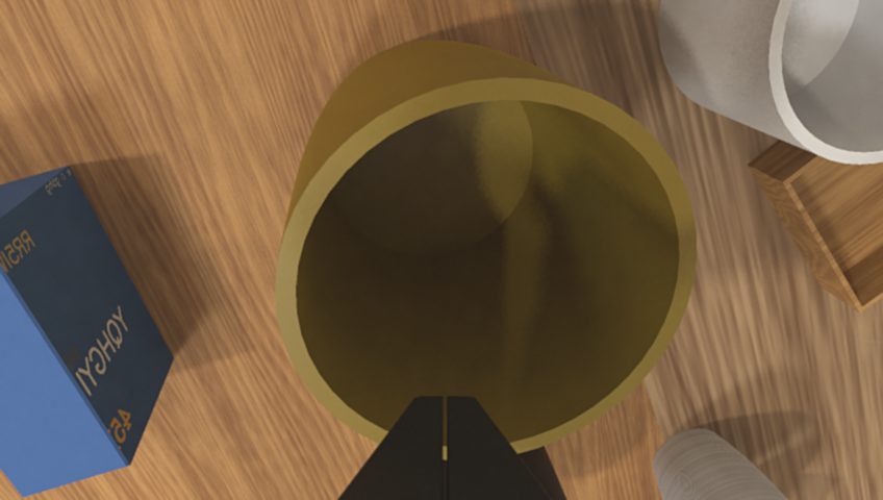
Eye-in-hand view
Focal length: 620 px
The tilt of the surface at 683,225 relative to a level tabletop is 0°.
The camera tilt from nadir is 26°.
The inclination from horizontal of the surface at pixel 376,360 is 89°.
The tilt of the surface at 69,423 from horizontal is 0°.
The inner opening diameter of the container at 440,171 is 9 cm.
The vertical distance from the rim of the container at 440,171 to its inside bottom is 11 cm.
